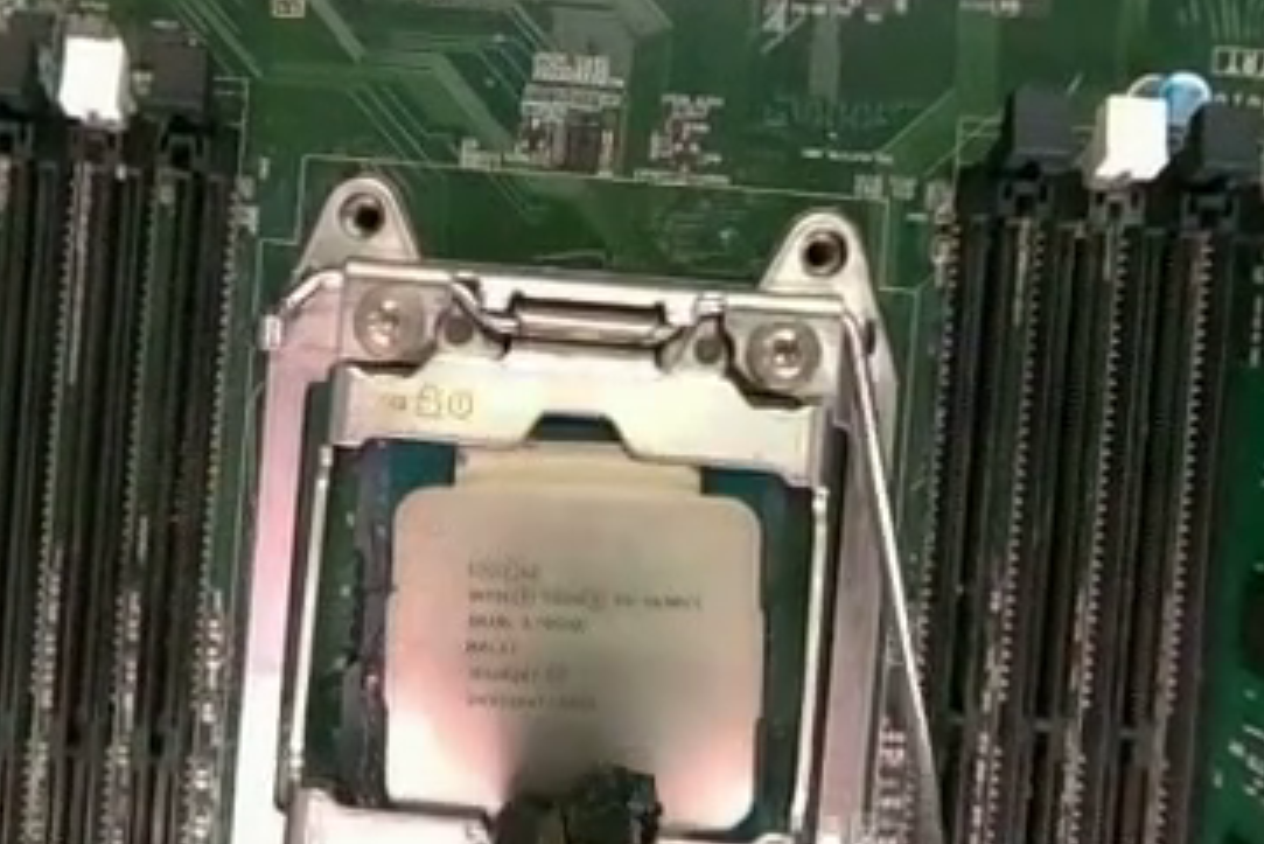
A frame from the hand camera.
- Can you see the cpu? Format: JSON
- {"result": true}
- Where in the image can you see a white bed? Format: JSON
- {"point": null}
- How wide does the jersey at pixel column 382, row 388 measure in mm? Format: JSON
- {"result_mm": null}
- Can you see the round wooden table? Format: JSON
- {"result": false}
